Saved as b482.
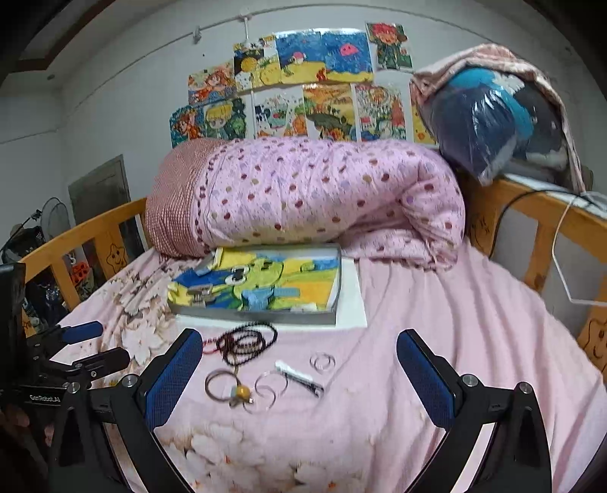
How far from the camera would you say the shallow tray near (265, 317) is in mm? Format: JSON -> {"value_mm": 387}
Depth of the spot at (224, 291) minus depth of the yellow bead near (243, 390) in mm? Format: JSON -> {"value_mm": 249}
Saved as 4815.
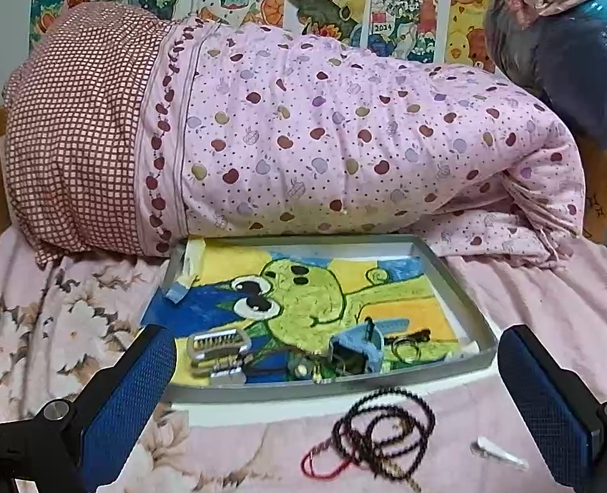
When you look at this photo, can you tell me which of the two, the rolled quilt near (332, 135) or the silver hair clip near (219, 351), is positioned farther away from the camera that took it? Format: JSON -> {"value": "rolled quilt"}
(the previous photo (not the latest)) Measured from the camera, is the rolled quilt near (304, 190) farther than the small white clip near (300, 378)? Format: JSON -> {"value": true}
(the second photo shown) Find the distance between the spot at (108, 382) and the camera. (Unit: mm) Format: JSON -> {"value_mm": 79}
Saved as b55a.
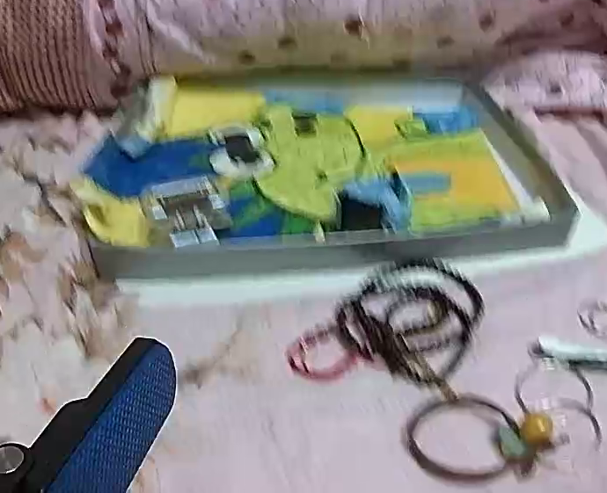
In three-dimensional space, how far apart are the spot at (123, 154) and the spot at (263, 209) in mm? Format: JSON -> {"value_mm": 132}
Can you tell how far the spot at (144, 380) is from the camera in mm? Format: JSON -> {"value_mm": 103}
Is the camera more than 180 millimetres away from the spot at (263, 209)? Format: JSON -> {"value": true}
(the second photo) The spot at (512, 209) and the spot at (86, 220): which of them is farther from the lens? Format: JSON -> {"value": "spot at (512, 209)"}
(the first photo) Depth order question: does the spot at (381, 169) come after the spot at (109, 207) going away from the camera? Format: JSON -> {"value": false}
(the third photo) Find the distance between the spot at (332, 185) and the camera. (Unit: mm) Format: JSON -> {"value_mm": 437}
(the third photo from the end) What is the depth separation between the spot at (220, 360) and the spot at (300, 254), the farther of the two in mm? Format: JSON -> {"value_mm": 268}
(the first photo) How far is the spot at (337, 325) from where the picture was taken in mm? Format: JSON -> {"value_mm": 373}
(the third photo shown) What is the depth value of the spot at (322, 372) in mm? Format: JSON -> {"value_mm": 295}
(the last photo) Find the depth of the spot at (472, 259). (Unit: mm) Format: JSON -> {"value_mm": 372}
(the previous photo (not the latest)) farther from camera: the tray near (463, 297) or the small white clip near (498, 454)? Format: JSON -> {"value": "tray"}
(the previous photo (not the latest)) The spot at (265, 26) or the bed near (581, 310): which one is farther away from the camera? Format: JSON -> {"value": "spot at (265, 26)"}
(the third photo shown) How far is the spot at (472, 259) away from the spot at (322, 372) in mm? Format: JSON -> {"value_mm": 148}
